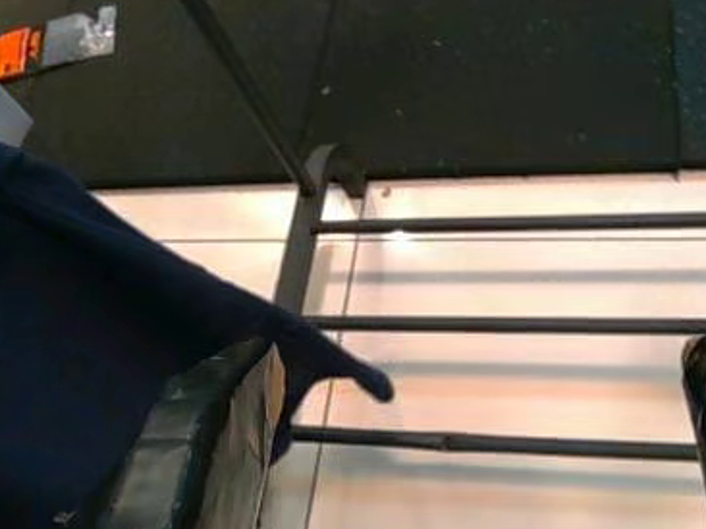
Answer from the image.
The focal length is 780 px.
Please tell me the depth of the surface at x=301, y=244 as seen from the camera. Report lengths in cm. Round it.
73 centimetres.
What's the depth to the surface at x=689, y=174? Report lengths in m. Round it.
0.77 metres.
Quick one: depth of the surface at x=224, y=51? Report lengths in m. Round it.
0.62 metres.
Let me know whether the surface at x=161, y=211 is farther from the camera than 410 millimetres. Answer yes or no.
Yes.
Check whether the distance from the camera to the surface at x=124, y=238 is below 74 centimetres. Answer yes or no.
Yes.
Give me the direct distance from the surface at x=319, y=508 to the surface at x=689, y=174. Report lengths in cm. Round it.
50 centimetres.
